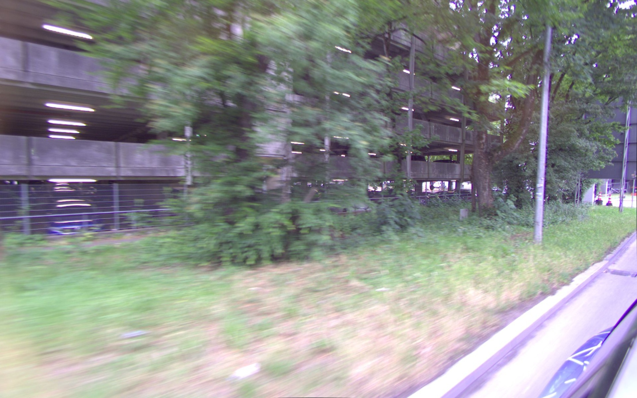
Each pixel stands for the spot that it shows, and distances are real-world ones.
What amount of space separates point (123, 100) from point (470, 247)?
302 inches

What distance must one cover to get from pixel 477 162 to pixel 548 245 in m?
5.65

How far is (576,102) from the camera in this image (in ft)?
42.9

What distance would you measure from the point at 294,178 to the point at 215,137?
183 cm

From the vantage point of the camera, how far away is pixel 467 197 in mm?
30292

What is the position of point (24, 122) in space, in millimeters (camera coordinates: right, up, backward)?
(-17408, 4180, -19766)

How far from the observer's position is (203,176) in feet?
19.5

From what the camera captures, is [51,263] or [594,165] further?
[594,165]

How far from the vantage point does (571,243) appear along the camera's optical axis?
25.2 ft

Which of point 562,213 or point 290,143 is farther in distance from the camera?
point 562,213

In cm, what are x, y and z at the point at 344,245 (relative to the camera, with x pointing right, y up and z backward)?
(88, -139, -951)

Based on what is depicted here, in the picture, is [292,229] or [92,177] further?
[92,177]

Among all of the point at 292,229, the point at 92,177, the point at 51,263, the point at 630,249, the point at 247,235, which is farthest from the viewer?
the point at 92,177

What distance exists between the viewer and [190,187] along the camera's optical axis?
5.83 meters

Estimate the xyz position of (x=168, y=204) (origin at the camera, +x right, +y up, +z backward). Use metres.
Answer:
(-3.07, -0.19, -6.94)

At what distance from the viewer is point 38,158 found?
34.9 feet

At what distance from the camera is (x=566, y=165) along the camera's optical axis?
44.9 feet

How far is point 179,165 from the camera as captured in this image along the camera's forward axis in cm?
1327

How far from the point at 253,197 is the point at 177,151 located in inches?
90.8

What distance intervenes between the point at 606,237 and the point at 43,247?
1482 centimetres

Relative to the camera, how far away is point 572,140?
13.0m

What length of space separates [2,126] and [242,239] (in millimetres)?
24678

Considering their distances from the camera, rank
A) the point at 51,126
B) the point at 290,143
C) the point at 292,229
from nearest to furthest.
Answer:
the point at 290,143, the point at 292,229, the point at 51,126
